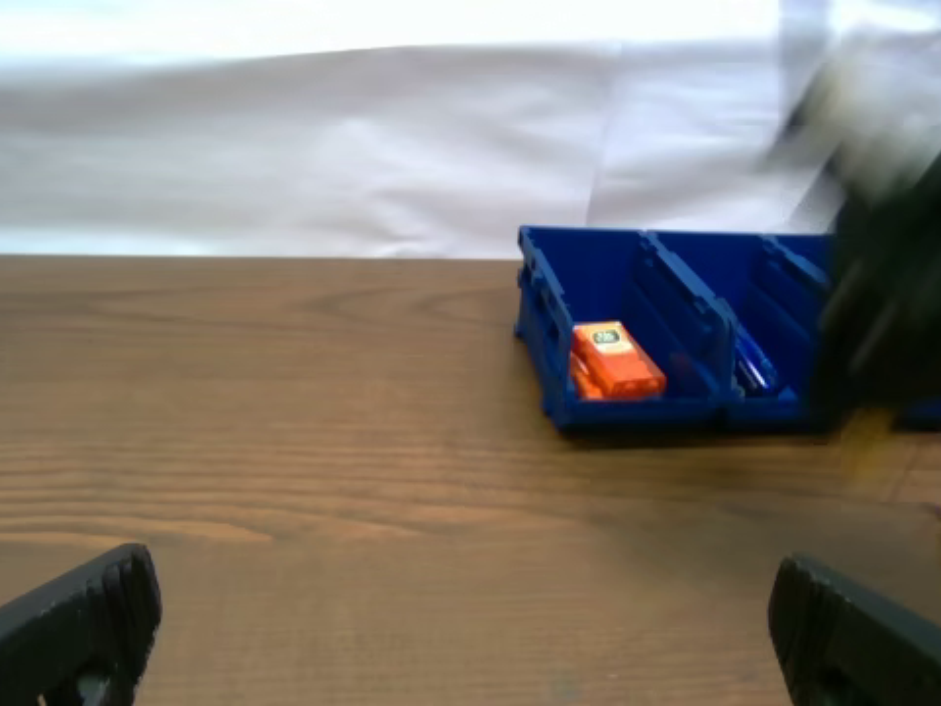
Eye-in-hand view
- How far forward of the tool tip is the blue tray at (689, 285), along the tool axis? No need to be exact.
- roughly 32 centimeters
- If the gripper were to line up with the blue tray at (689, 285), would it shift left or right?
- right
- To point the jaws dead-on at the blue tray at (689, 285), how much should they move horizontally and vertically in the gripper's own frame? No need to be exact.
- right by 13 centimeters / down by 7 centimeters
